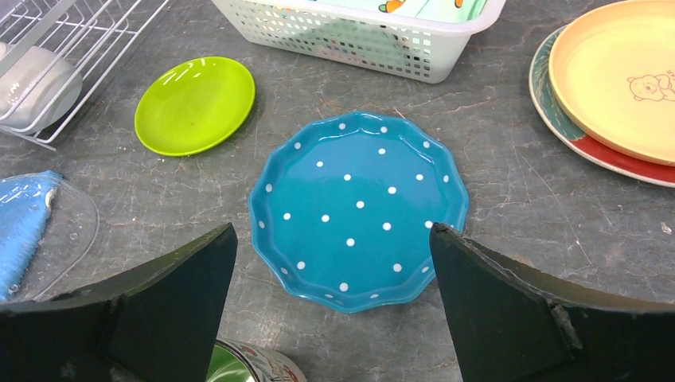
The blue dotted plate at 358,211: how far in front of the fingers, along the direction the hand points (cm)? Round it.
Roughly 11 cm.
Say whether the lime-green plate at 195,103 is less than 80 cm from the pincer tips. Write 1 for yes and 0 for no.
1
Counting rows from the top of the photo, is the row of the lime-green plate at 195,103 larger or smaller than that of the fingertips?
Smaller.
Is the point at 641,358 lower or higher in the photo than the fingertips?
Lower.
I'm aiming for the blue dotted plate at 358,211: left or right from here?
Right.
